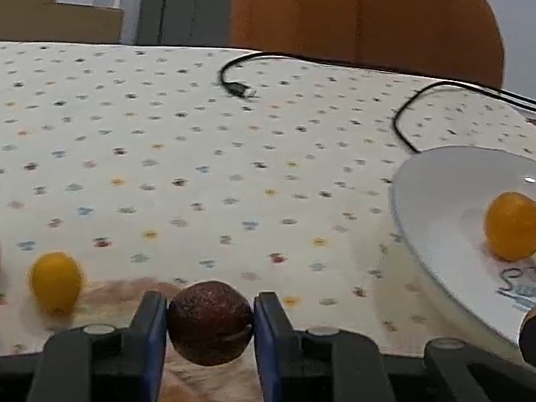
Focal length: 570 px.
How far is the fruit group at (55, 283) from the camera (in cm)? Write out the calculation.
Real size ≈ 2.6 cm
Endpoints: (55, 252), (55, 314)
Apparent size = 314 - 252 = 62 px
Depth = focal length * real size / apparent size = 570 * 2.6 / 62 = 23.9 cm
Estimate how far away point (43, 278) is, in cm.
22.9
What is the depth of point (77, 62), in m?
0.472
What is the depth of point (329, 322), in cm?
25.1
